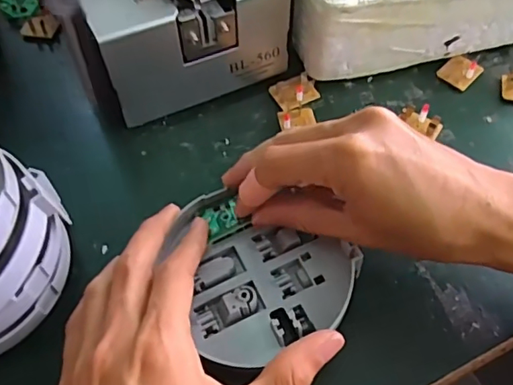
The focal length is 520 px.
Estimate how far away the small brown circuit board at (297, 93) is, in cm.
36.9
